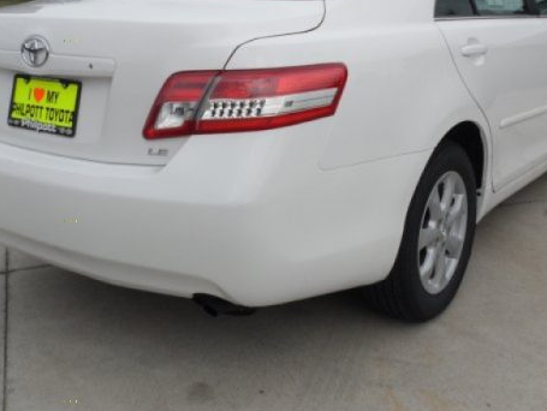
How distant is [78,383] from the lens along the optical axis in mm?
2592

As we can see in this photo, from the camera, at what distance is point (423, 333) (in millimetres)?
2868

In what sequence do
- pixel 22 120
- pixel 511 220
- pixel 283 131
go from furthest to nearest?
pixel 511 220 → pixel 22 120 → pixel 283 131

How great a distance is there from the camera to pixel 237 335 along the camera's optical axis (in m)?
2.88

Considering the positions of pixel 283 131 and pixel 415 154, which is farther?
pixel 415 154

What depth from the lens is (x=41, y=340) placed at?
9.39 feet

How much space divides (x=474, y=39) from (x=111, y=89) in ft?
4.89

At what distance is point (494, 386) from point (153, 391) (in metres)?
1.16

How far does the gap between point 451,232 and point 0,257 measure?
212cm

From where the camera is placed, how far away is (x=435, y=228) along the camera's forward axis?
9.23ft

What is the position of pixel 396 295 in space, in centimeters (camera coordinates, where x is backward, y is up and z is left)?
(-272, -33, -45)

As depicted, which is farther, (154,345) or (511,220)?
(511,220)

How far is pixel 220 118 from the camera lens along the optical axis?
207 cm

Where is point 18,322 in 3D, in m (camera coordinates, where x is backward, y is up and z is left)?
(-3.00, -0.46, 1.01)

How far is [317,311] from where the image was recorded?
9.94 ft

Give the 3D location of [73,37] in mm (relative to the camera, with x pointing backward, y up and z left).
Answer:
(-2277, 517, 614)

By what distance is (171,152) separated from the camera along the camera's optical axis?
7.03 ft

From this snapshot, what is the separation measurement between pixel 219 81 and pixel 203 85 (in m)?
0.05

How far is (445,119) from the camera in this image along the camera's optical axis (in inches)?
104

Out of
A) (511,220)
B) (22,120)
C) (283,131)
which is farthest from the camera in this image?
(511,220)

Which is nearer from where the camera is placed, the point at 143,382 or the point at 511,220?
the point at 143,382

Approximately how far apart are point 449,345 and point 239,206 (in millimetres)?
1180

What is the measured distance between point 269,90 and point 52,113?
2.49 feet
